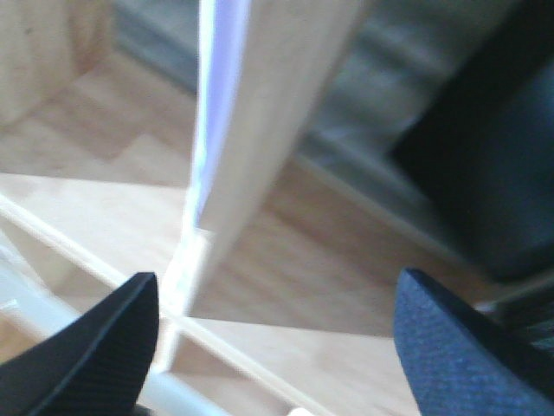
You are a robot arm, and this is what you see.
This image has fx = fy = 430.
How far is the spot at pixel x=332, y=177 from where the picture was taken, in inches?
26.4 in
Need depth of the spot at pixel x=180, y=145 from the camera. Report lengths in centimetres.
61.3 cm
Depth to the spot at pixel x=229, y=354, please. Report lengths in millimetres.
504 mm
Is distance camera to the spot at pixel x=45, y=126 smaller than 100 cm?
yep
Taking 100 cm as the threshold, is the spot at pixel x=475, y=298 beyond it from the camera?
nope
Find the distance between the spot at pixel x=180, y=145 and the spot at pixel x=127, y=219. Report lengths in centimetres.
13.5 cm
